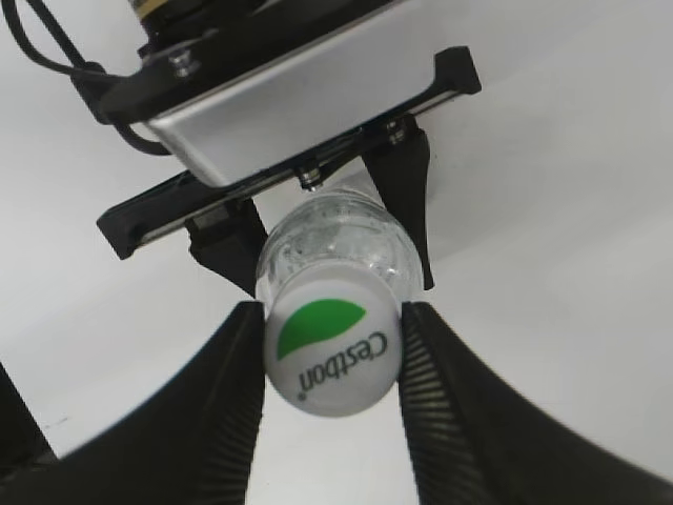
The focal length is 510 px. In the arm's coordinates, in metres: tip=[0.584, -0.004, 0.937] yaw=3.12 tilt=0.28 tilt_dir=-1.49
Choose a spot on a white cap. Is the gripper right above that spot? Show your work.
White cap: at (331, 357)
Where the gripper would land: (334, 340)
Error right in the picture ≈ 0.000 m
Error up in the picture ≈ 0.000 m
Picture right, in the arm's axes = (cos(yaw), sin(yaw)) = (cos(3.12), sin(3.12)) = (-1.000, 0.022)
Picture up, in the arm's axes = (-sin(yaw), cos(yaw)) = (-0.022, -1.000)
Move = error right × picture right + error up × picture up = 0.000 × (-1.000, 0.022) + 0.000 × (-0.022, -1.000) = (0.000, 0.000) m
Goal = tip + move = (0.584, -0.004) + (0.000, 0.000) = (0.584, -0.004) m
Distance to move = √(0.000² + 0.000²) = 0.000 m
Lined up (within 0.02 m)? 0.000 < 0.02, so yes
